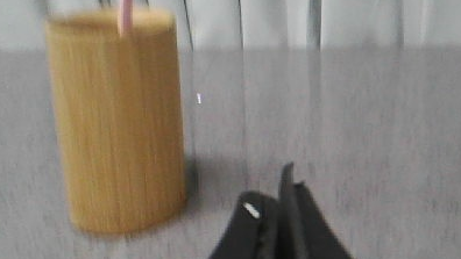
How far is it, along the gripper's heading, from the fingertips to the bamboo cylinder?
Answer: 21.7 cm more.
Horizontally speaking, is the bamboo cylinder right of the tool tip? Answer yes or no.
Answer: No
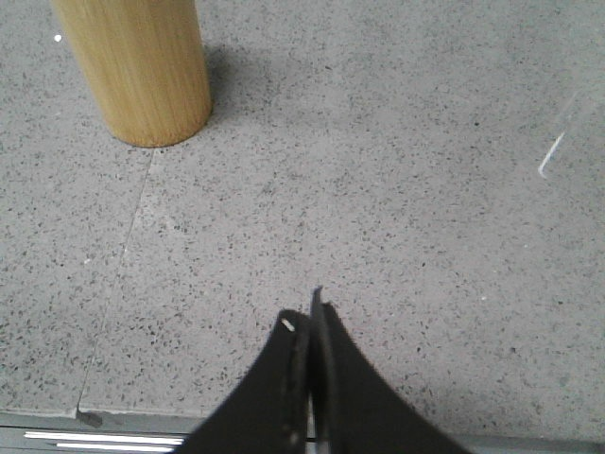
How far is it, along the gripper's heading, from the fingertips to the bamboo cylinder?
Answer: 18.4 cm more.
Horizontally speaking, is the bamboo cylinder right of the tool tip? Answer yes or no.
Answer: No
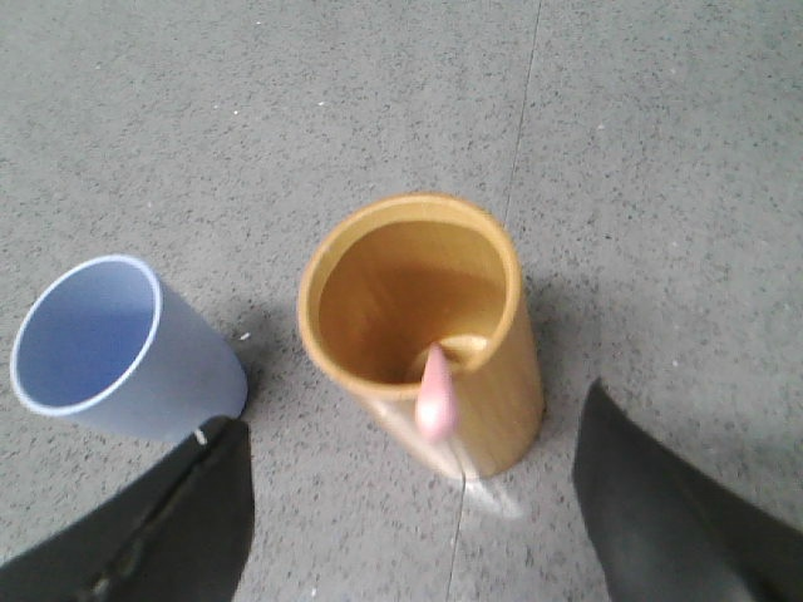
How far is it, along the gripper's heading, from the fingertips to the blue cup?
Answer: 20.5 cm more.
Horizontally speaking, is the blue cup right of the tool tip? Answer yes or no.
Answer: No
